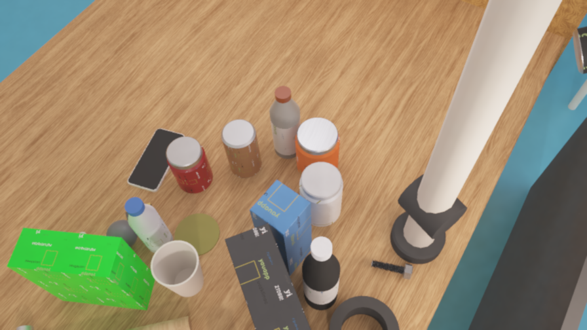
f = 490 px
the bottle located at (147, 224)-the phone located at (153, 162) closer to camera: bottle
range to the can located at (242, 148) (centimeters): 91.7
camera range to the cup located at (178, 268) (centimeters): 90.7
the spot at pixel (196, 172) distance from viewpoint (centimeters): 93.6
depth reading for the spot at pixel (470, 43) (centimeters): 117.9
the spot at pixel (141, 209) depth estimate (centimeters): 81.6
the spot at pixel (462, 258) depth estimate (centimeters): 157.8
